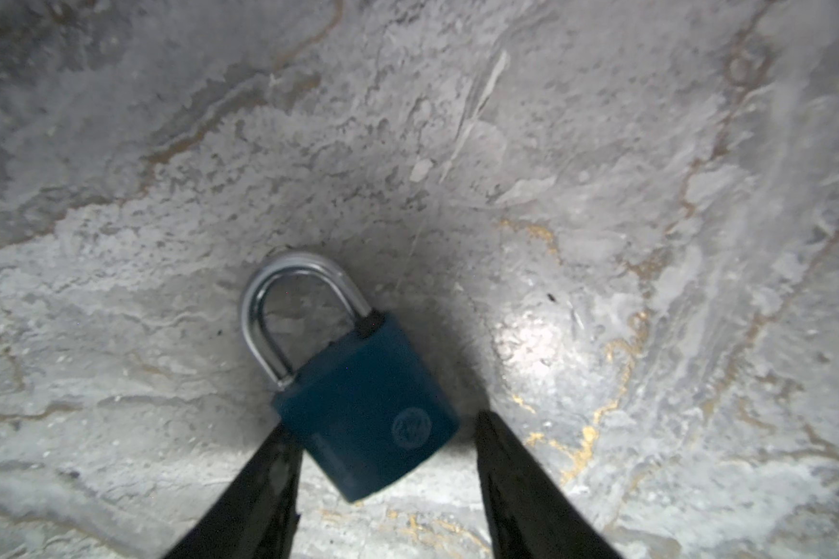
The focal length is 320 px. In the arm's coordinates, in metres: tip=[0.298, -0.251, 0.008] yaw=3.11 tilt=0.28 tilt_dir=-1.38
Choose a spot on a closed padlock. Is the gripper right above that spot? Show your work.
Closed padlock: pixel (348, 393)
Where the gripper would land: (388, 439)
Gap right in the picture ≈ -0.010 m
Gap up in the picture ≈ 0.022 m
Picture right, in the arm's axes = (cos(yaw), sin(yaw)) = (cos(3.11), sin(3.11)) = (-1.000, 0.032)
Picture up, in the arm's axes = (-sin(yaw), cos(yaw)) = (-0.032, -1.000)
Move = gap right · picture right + gap up · picture up = -0.010 · (-1.000, 0.032) + 0.022 · (-0.032, -1.000) = (0.009, -0.022) m
Goal = tip + move = (0.298, -0.251) + (0.009, -0.022) = (0.307, -0.273) m
Length of the move = √(0.009² + (-0.022)²) = 0.024 m
Lined up (within 0.02 m)? 0.024 ≥ 0.02, so no
